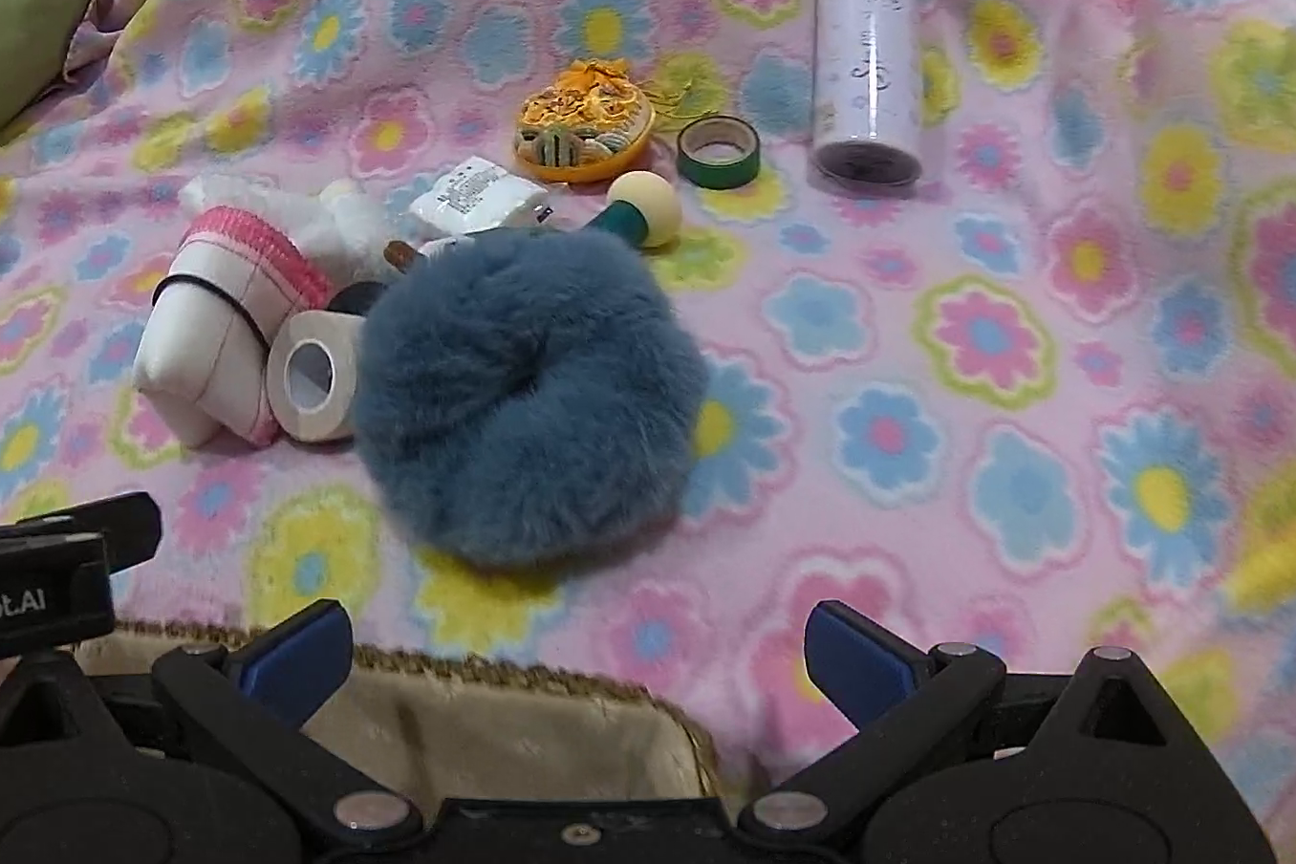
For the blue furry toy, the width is 4.0 in.
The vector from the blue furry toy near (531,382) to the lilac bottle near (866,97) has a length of 10.1 in.
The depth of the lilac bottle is 12.7 in.
